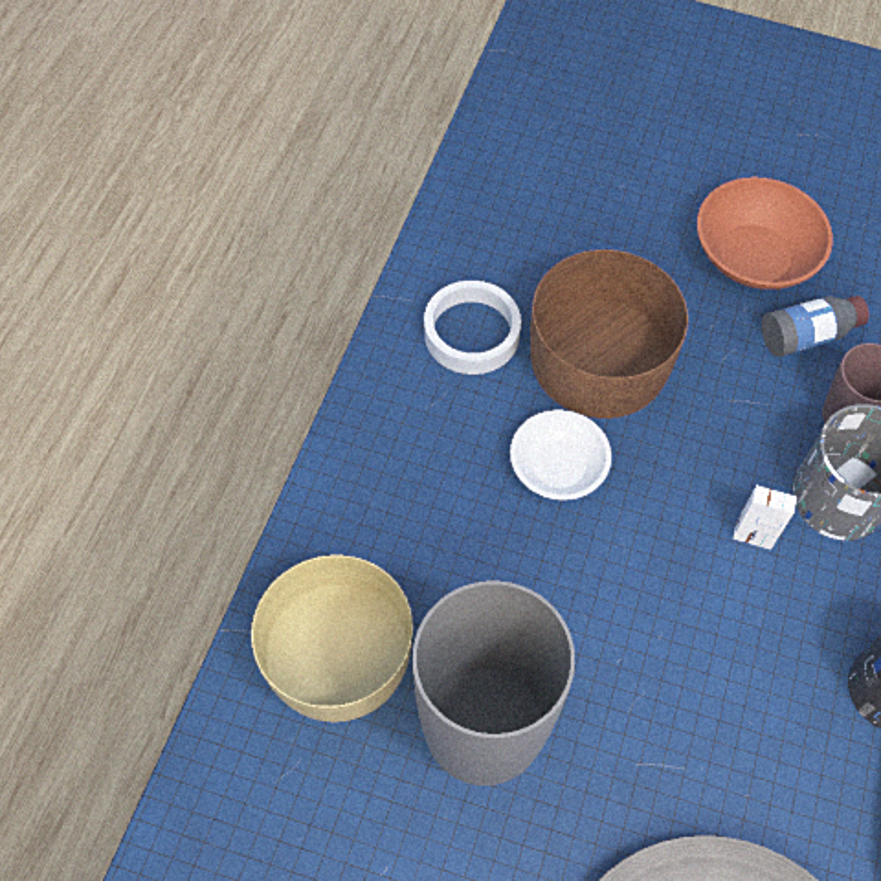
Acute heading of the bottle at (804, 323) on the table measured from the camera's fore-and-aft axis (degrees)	71
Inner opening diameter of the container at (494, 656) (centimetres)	11
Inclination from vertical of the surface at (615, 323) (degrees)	90
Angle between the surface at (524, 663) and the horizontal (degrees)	86
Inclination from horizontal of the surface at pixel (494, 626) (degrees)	88
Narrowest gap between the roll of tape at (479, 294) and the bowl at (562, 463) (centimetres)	7
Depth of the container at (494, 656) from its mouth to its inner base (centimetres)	17
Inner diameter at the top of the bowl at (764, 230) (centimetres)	13
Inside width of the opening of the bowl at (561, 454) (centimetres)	8
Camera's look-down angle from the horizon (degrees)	61
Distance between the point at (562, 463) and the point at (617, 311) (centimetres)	18
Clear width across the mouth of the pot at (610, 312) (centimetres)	14
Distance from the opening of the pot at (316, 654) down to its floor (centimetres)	5
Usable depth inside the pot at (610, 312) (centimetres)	7
